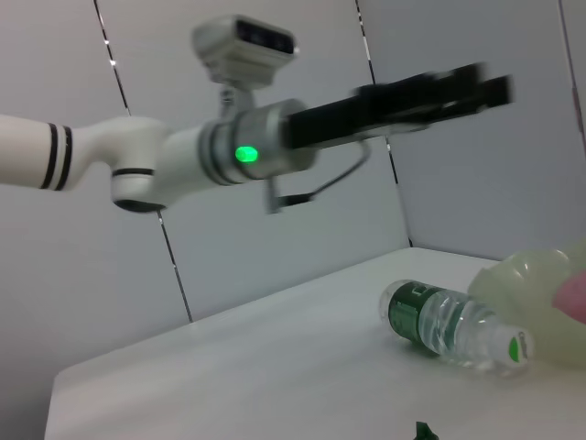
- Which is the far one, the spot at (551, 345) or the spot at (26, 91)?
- The spot at (26, 91)
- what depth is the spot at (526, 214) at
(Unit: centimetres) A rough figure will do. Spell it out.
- Sixty-nine centimetres
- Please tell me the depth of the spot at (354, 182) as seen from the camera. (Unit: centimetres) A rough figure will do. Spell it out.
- Ninety-four centimetres
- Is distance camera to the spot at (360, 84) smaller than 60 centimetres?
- No
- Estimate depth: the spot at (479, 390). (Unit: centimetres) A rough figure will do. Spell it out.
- Forty-five centimetres
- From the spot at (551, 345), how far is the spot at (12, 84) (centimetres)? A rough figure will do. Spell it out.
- Seventy-three centimetres
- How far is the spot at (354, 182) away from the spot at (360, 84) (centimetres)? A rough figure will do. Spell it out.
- Sixteen centimetres
